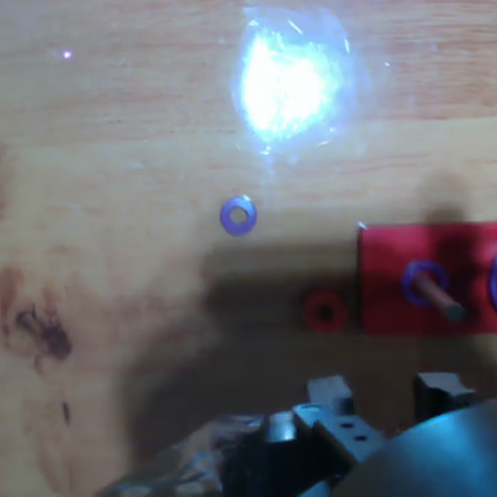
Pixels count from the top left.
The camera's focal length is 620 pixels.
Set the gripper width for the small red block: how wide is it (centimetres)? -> ~2.3 centimetres
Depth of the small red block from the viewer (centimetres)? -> ~33.9 centimetres
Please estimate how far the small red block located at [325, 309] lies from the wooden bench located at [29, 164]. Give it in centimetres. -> ~17.3 centimetres
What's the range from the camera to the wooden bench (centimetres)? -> ~32.4 centimetres
